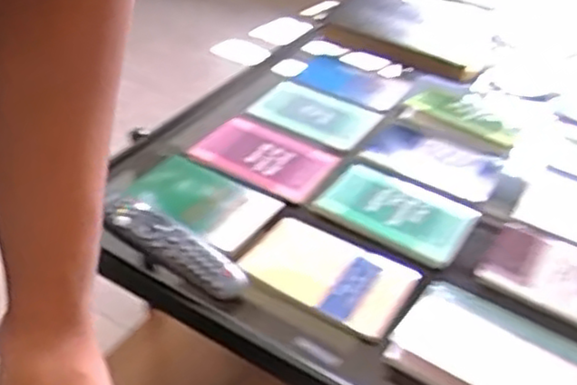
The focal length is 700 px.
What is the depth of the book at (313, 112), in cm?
89.5
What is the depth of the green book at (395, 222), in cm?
73.7
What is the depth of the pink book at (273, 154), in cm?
80.3
